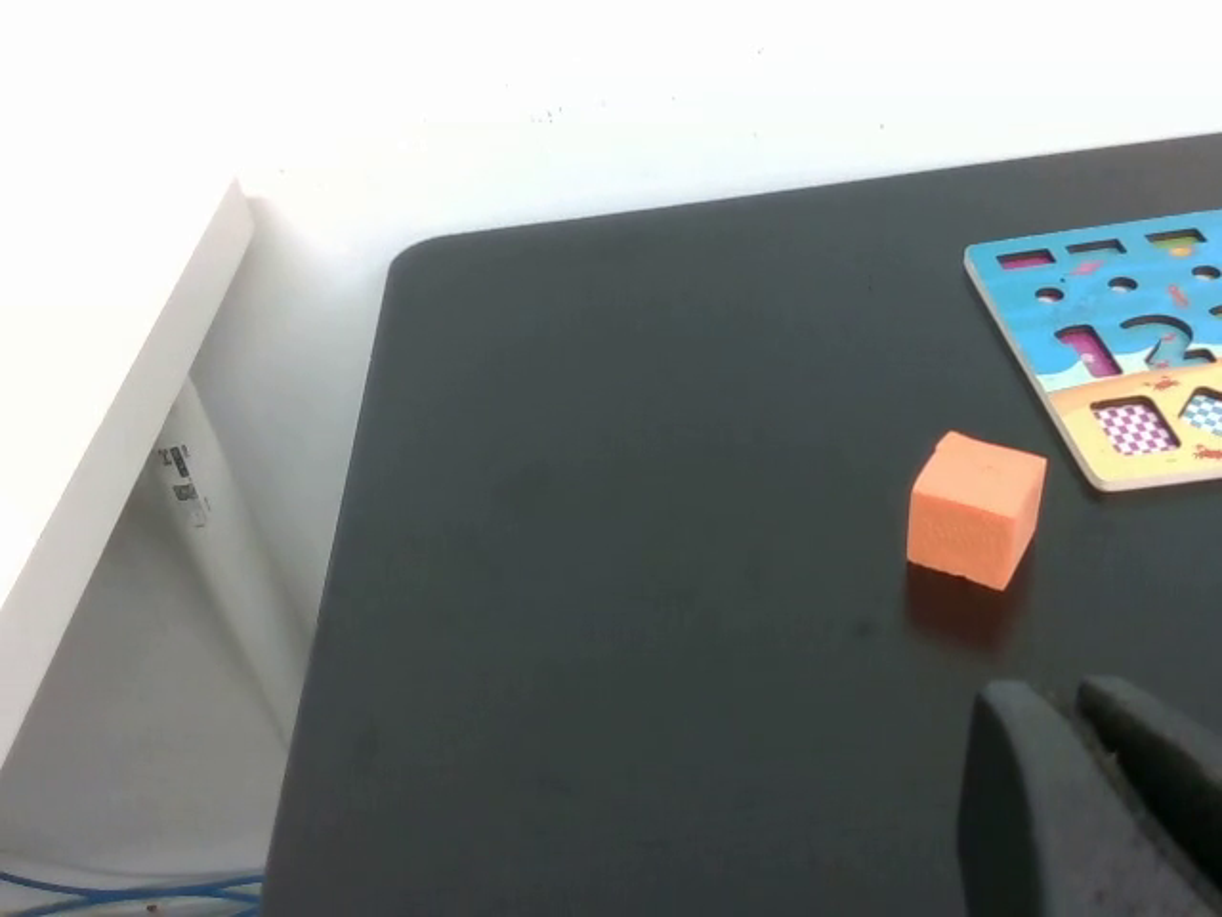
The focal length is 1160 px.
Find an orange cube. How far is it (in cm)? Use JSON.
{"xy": [974, 511], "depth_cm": 41.1}
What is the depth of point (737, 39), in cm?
65.3
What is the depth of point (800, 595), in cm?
43.2
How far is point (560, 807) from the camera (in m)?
0.37
